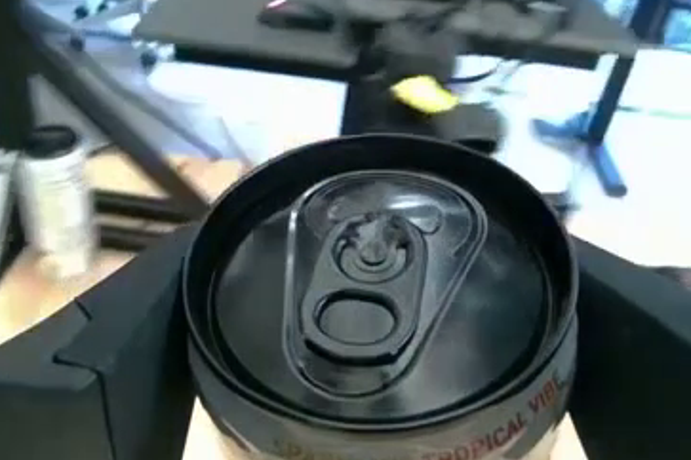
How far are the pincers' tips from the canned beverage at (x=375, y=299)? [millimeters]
25 millimeters
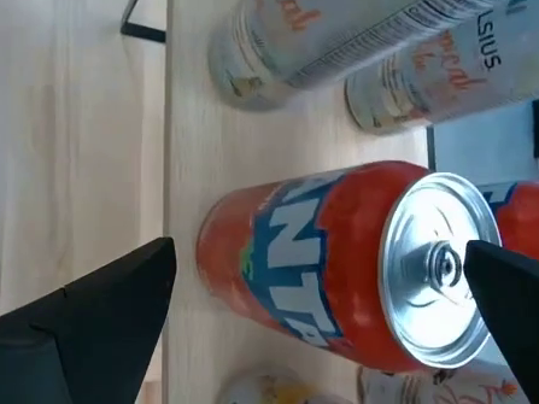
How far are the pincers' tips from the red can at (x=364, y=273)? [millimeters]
12 millimeters
